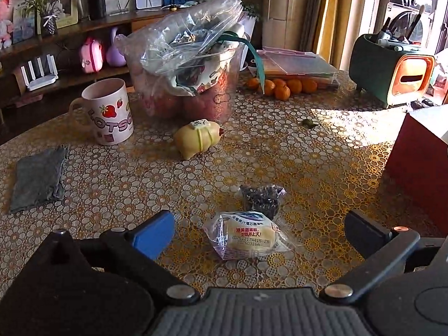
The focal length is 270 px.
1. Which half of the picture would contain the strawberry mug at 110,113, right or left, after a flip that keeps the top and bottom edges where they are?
right
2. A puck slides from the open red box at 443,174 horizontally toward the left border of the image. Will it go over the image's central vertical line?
yes
